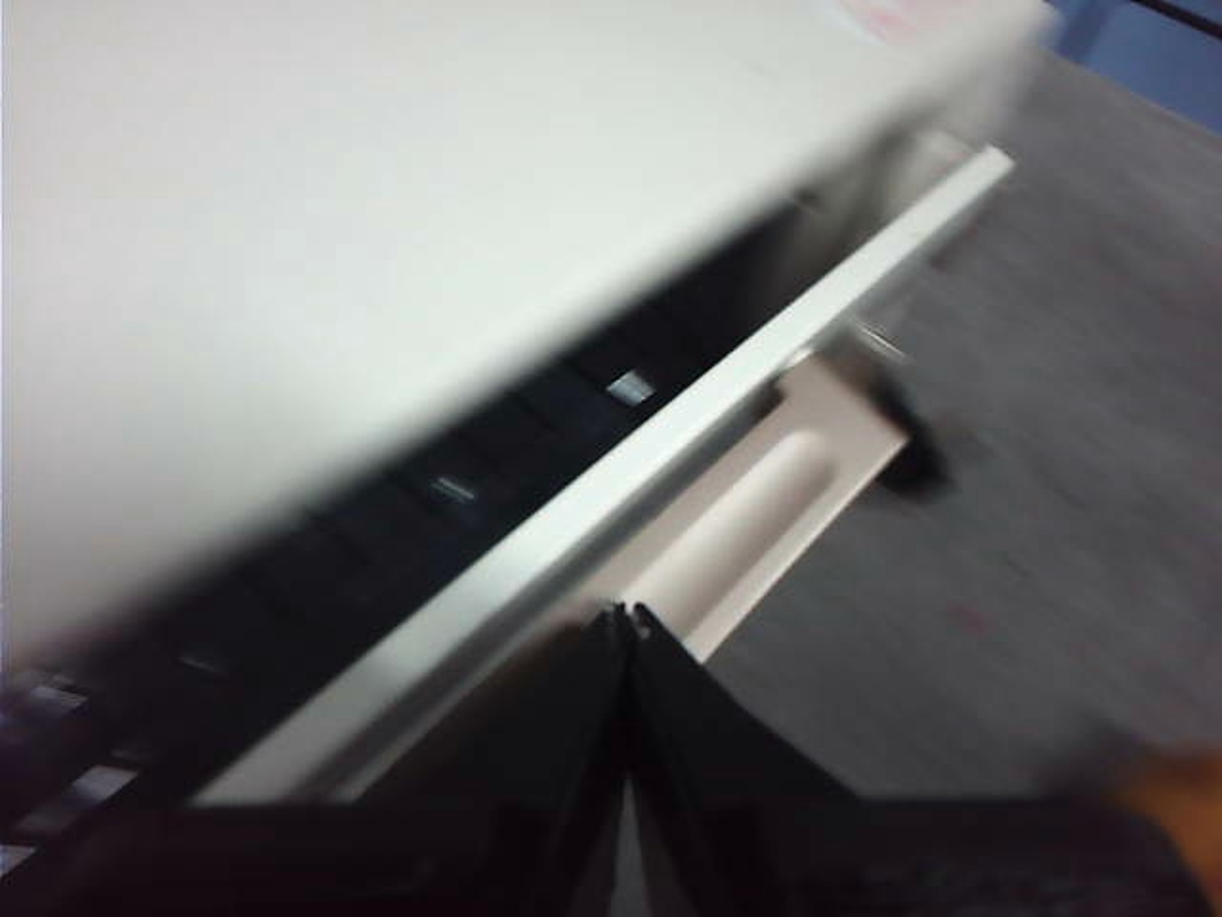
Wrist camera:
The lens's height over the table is eleven centimetres.
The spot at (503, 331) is zero centimetres above the table.
